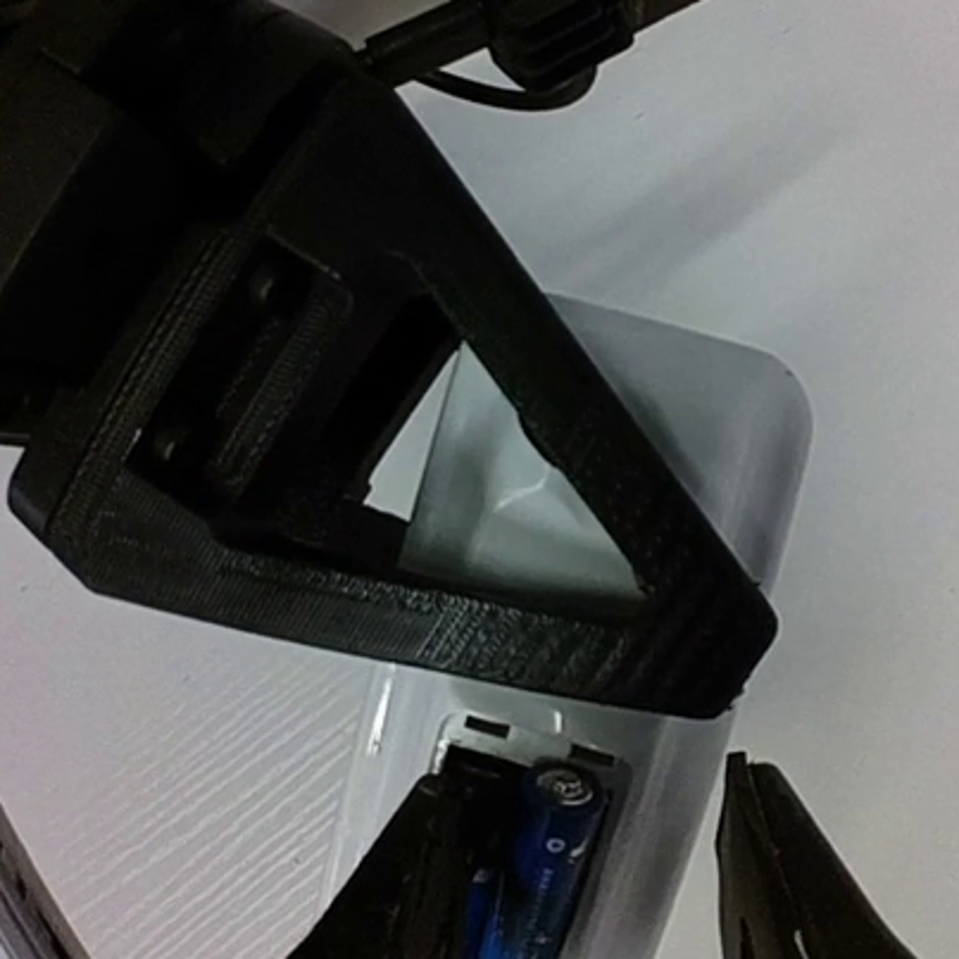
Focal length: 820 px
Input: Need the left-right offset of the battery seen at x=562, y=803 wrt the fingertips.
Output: Left: 0.3 centimetres.
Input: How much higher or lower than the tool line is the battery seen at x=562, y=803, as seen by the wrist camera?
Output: Up: 0.4 centimetres.
